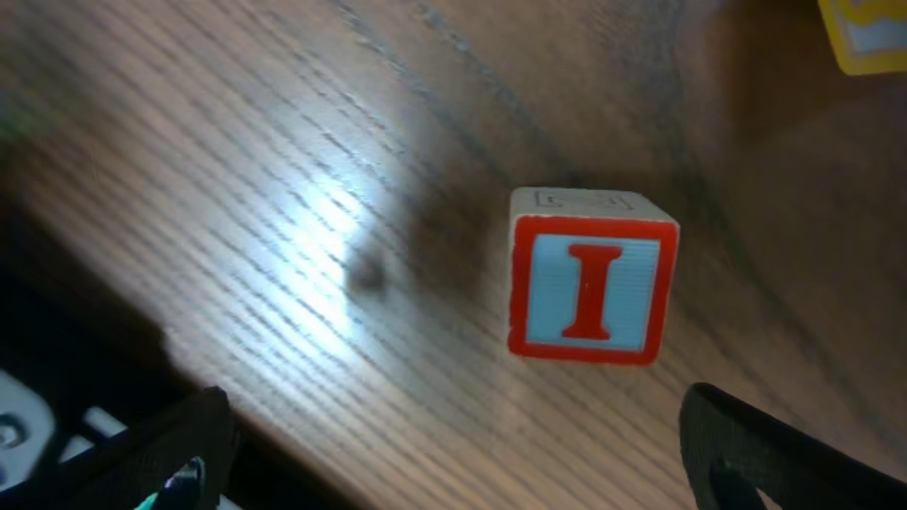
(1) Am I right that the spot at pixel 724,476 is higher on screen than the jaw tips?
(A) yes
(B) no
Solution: (B) no
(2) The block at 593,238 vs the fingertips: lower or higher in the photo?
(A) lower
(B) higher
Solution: (B) higher
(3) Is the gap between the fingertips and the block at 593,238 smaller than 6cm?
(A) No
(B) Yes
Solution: (B) Yes
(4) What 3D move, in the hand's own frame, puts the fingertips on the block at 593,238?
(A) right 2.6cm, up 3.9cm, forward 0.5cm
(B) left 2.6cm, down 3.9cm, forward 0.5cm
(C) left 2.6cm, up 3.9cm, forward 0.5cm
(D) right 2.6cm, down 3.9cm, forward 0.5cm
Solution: (A) right 2.6cm, up 3.9cm, forward 0.5cm
